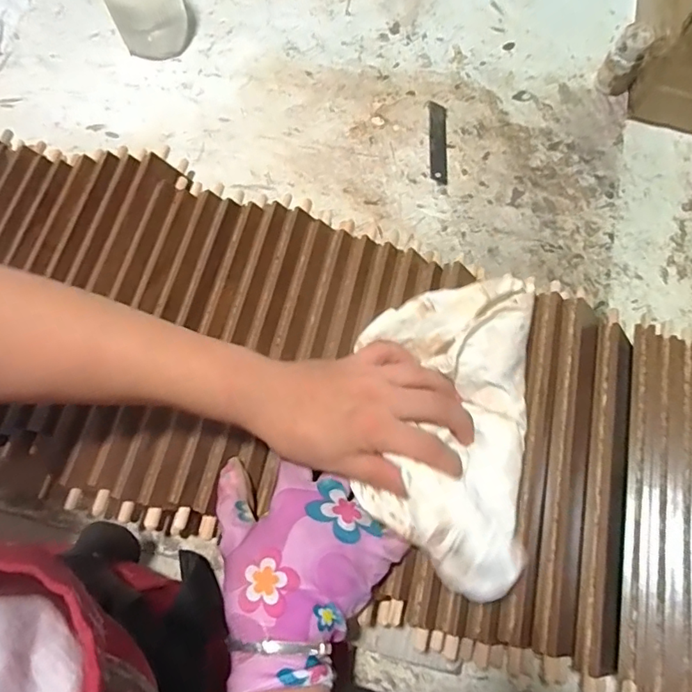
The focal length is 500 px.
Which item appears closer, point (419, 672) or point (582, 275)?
point (419, 672)

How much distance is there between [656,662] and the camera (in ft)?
1.09

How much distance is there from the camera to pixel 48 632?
0.680ft

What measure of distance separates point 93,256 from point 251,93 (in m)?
0.25

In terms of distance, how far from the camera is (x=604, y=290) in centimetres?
45.8

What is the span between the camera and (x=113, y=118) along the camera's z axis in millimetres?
529

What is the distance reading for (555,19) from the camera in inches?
22.29

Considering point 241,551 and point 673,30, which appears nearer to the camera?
point 241,551

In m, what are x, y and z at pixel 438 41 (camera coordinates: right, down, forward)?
(0.104, -0.342, 0.559)

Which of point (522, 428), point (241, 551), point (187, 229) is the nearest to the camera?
point (241, 551)

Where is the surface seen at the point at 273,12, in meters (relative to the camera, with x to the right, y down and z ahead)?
(-0.084, -0.385, 0.576)

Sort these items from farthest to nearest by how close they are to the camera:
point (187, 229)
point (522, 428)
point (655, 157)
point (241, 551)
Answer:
point (655, 157) → point (187, 229) → point (522, 428) → point (241, 551)

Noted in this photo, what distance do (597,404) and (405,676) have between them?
10.04 inches

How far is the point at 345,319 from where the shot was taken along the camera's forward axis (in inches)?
15.96

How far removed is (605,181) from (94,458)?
0.52 metres

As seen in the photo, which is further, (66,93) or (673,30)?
(66,93)

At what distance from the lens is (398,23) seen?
0.56 meters

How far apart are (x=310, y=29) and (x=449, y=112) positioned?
0.19 metres

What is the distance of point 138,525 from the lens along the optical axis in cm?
39.3

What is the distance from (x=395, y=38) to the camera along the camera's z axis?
55.9cm

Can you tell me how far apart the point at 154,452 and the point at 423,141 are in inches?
15.41

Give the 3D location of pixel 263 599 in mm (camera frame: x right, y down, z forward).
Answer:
(-49, 151, 296)

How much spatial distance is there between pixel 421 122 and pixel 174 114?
0.854 feet
